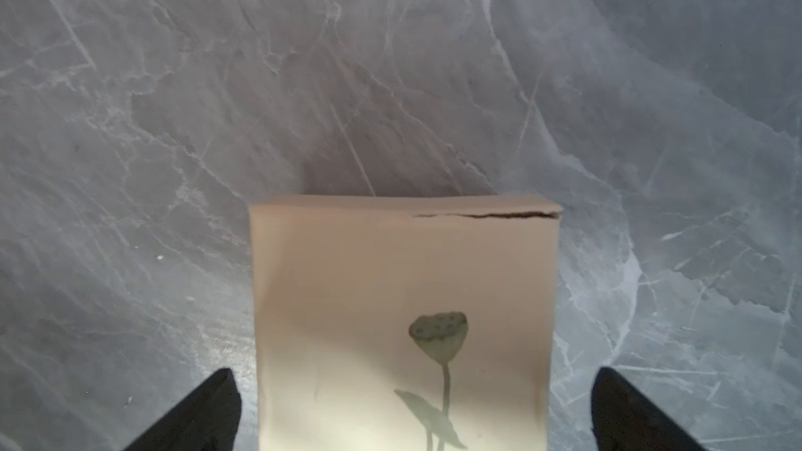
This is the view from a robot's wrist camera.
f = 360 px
how much up/down does the arm need to go, in the end effector's frame, to face the cream box near <401, 269> straight on
(in cm) Count up as positive.

+2.2

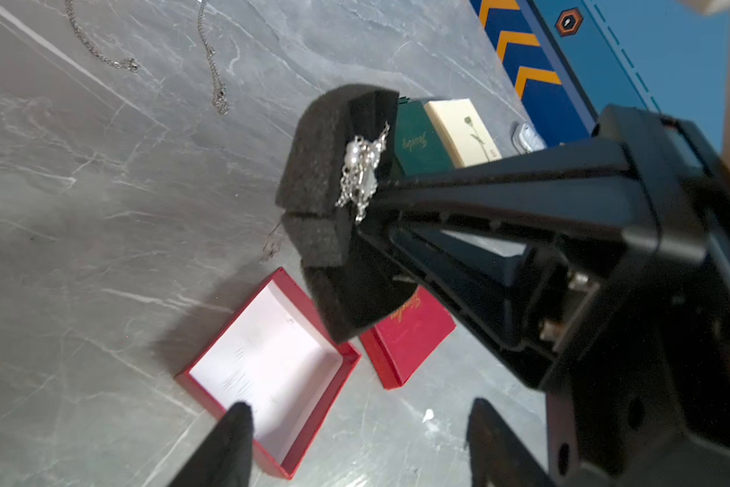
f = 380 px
how much up/down does the arm need to go, in the end effector's frame, to face the foam near <319, 176> straight on
(in cm) Use signs: + is up.

+5.0

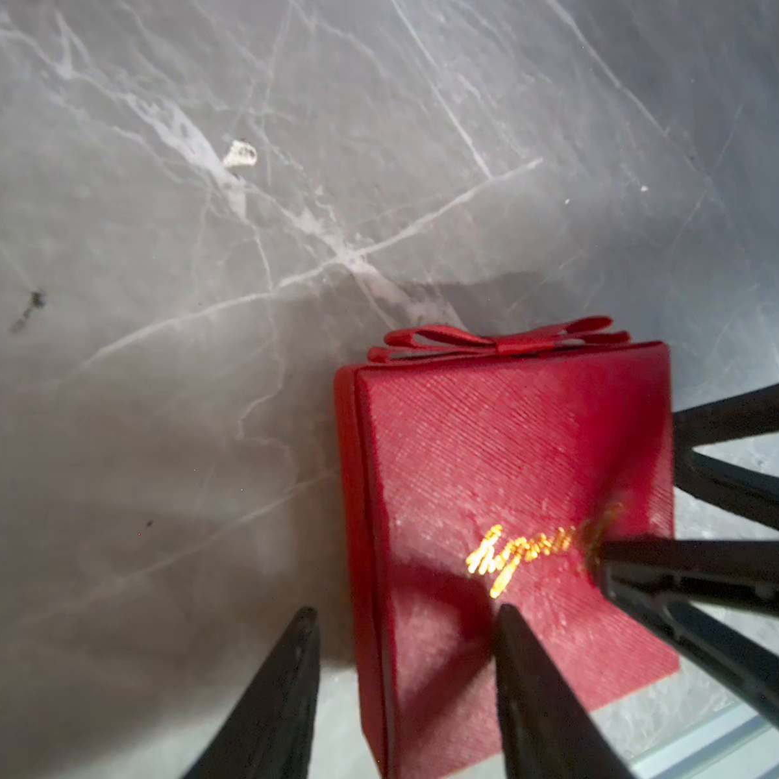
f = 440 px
how much up/down does the arm need to go, in the end effector's frame, to face the red jewelry box near <507, 471> straight on
(in cm) Use signs: + is up.

+2.8

